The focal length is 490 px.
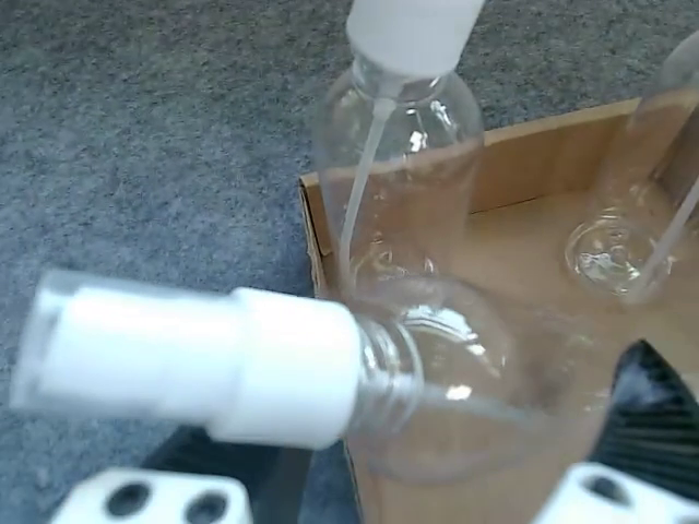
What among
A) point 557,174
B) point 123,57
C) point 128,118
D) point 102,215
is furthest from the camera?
point 123,57

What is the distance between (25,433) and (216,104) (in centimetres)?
16.8

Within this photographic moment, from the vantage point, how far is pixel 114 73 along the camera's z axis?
271mm

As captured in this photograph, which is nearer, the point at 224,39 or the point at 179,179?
the point at 179,179

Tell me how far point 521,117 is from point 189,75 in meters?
0.17

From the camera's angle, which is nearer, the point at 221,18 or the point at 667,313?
the point at 667,313

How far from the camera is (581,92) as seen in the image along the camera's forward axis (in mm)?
238

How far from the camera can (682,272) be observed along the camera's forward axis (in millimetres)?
184

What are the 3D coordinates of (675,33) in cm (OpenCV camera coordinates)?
(16.9, -11.8, 25.4)

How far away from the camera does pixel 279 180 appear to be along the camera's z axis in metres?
0.22

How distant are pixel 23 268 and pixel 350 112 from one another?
17.2 cm

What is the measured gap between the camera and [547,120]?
0.577 feet

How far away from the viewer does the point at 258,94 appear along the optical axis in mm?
254

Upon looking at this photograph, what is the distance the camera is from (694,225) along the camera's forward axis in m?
0.19

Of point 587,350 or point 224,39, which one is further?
point 224,39

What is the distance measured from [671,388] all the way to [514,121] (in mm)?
167

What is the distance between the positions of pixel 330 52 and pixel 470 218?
0.13m

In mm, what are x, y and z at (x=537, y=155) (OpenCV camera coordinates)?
(71, -39, 185)

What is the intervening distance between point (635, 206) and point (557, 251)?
39 mm

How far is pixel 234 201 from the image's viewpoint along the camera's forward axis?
8.67 inches

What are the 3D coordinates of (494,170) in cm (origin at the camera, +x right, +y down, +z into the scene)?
(5.5, -3.4, 18.6)

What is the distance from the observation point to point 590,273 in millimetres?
187

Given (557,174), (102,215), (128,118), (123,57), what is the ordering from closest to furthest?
(557,174) → (102,215) → (128,118) → (123,57)
